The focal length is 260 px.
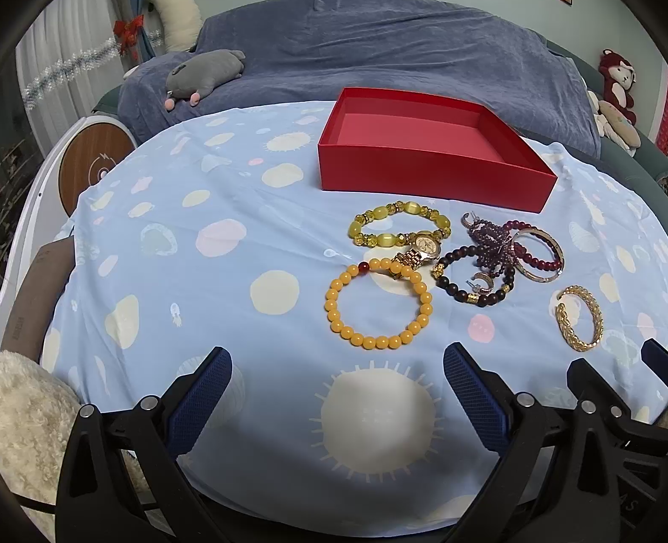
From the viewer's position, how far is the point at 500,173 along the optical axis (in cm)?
19.1

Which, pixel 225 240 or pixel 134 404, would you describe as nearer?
pixel 134 404

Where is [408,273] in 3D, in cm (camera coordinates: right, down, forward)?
(4.8, 0.1, 16.4)

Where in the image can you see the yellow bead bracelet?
(379, 304)

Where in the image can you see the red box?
(436, 140)

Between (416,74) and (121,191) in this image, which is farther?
(416,74)

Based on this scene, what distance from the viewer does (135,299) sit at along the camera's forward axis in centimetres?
16.9

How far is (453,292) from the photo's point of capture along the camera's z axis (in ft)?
0.529

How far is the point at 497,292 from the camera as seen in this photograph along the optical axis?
157 mm

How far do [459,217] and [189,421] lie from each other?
238 millimetres

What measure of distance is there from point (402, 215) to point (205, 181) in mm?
226

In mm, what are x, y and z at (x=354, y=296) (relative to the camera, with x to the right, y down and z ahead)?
(13, 16, 167)

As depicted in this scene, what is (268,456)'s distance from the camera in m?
0.107

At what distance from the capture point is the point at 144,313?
6.34 inches

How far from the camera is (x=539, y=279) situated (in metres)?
0.162

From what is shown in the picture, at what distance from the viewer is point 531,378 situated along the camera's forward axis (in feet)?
0.392

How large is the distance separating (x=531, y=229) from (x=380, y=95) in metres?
0.311

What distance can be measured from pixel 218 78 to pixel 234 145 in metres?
0.900

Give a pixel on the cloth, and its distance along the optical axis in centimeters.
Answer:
(207, 270), 18.5 centimeters
